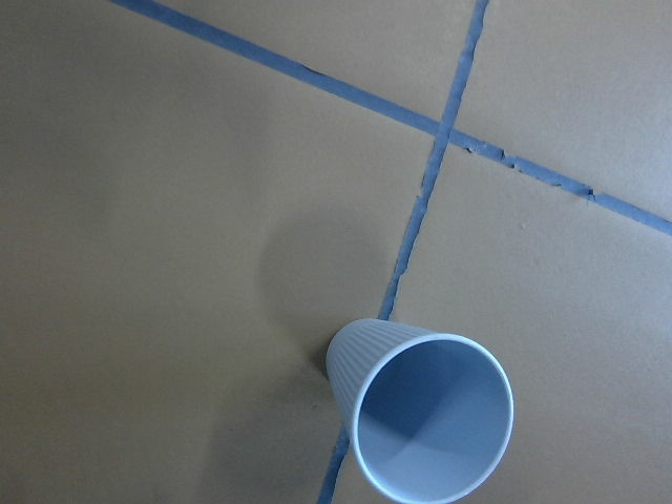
Operator: What's the distance from my viewpoint to the surface at (582, 386)? [centimetres] No need to be exact.
Robot: 38 cm
Operator: Could you estimate how far the surface at (284, 152) is from the camera? [centimetres] No need to be exact.
Robot: 31 cm
Operator: From the camera, how far is the surface at (383, 231)? [centimetres] No need to be exact.
Robot: 33 cm
Operator: Depth reading at the surface at (252, 50)? [centimetres] No need to be exact.
Robot: 30 cm
Operator: Please tell me the depth of the surface at (219, 274) as seen from the camera. [centimetres] No need to be exact.
Robot: 30 cm
